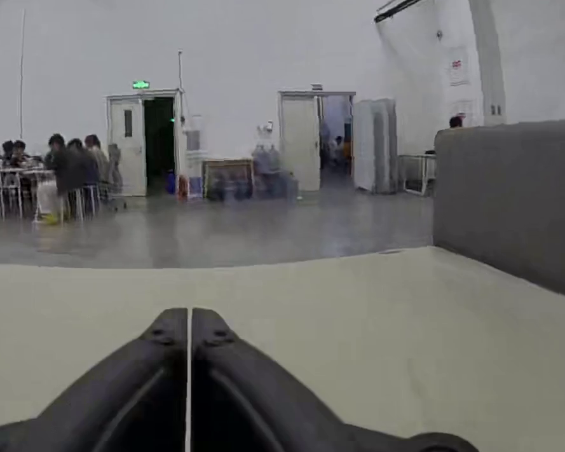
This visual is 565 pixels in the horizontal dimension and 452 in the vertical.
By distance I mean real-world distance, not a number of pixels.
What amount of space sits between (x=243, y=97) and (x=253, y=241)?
4186 millimetres

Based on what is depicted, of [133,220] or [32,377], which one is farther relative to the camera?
[133,220]

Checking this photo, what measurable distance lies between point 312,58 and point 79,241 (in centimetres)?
607.7

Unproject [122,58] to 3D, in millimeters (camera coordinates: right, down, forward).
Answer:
(-3162, -3374, 6210)

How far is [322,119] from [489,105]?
391.1 cm

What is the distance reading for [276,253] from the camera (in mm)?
3522

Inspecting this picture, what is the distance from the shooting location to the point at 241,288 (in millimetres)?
1178

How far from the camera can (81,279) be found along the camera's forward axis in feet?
3.747

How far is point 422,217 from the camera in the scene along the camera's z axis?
194.53 inches

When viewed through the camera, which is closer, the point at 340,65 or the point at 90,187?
the point at 90,187

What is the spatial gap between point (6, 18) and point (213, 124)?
5303 mm

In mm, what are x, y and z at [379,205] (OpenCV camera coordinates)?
(1640, -309, 6020)

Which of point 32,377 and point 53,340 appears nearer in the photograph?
point 32,377

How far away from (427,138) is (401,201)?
3.011m

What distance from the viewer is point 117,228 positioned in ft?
14.094

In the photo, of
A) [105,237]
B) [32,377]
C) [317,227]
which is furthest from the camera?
[317,227]

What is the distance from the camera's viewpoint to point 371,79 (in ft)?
25.288

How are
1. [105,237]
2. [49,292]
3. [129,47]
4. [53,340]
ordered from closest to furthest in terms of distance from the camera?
[53,340]
[49,292]
[105,237]
[129,47]

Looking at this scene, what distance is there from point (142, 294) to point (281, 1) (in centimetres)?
766.5

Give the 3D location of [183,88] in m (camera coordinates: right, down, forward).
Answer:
(-1.945, -2.758, 6.689)

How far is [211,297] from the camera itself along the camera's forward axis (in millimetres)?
1085

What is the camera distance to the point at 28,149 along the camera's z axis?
6007 mm

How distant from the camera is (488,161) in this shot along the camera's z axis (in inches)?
47.38
